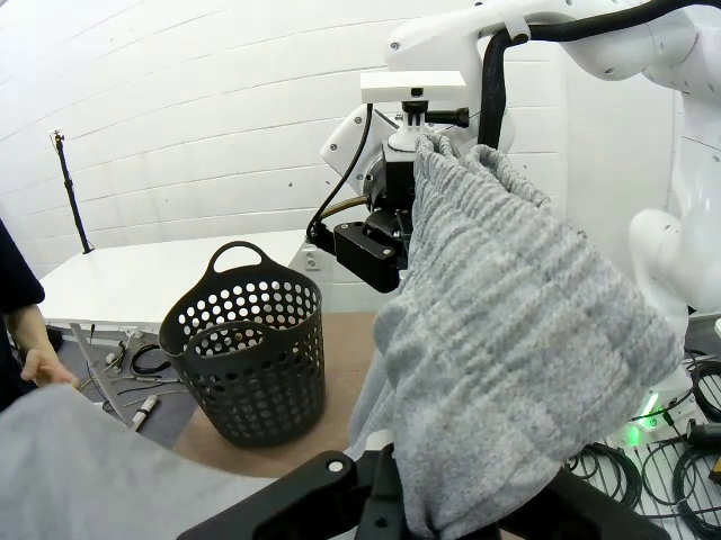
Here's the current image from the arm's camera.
What distance is point (613, 469) from the camera at? Use m. Digits only.
0.55
Tell me: point (50, 151) or point (148, 324), which is nearer the camera?
point (148, 324)
whats closer to the camera point (94, 16) or point (74, 131)
point (94, 16)
Could you tell me how far apart point (148, 324) and point (248, 205) really are? Use m. Digits only.
1.09
At what distance from the camera does point (248, 205) appear? Use m. Digits only.
1.93
For this image, determine the depth of point (198, 300). Use m. Digits only.
0.62
